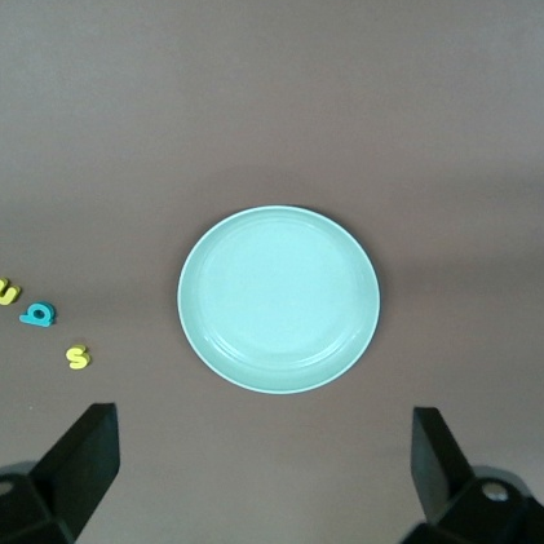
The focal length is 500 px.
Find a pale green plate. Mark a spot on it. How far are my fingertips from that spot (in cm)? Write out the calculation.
Where the fingertips would meet: at (270, 418), depth ≈ 16.4 cm
Pale green plate: at (278, 299), depth ≈ 51.7 cm
Ahead = object depth - fingertip depth = 51.7 - 16.4 = 35.3 cm
Right of the fingertips ≈ -1.5 cm
Down from the fingertips ≈ 0.5 cm
Total distance = √(ahead² + right² + down²) = √(35.3² + (-1.5)² + 0.5²) = 35.3 cm
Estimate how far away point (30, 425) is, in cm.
56.4
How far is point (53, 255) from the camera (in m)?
0.511
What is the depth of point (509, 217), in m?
0.494
